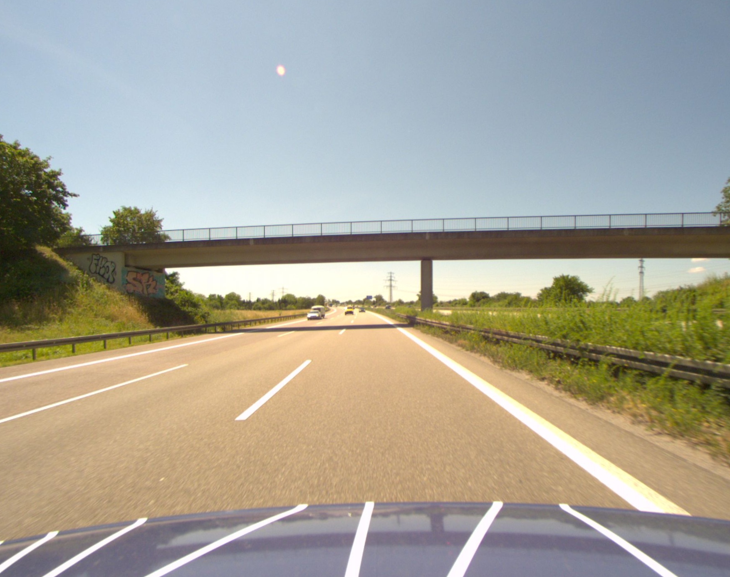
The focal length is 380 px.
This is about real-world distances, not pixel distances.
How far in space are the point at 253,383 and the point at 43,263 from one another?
3286cm

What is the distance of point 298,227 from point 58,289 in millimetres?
18149

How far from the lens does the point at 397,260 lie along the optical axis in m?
32.7

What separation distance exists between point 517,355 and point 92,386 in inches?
411

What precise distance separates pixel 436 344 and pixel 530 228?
1717 cm

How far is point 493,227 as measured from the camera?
28.6m

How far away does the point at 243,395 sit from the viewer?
7429 mm

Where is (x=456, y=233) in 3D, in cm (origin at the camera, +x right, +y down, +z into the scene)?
(694, -408, 2886)

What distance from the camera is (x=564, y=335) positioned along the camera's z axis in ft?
26.4

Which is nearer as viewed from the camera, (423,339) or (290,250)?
(423,339)

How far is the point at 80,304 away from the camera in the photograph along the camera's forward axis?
28.1m

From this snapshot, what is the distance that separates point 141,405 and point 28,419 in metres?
1.66

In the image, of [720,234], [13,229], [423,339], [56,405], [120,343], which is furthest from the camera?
[13,229]

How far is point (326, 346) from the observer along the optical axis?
1622cm

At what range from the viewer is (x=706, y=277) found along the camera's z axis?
3623 centimetres

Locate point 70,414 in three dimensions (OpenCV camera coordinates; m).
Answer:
(-5.17, 2.21, 6.60)

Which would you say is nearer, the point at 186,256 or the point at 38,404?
the point at 38,404

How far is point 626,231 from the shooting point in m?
27.1

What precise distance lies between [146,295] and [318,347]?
2693 cm

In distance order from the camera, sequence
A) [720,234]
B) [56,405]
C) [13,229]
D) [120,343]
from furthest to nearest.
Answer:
[13,229], [720,234], [120,343], [56,405]

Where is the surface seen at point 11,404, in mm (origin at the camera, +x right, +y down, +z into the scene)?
(-7087, 2335, 7570)

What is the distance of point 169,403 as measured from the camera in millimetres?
7120
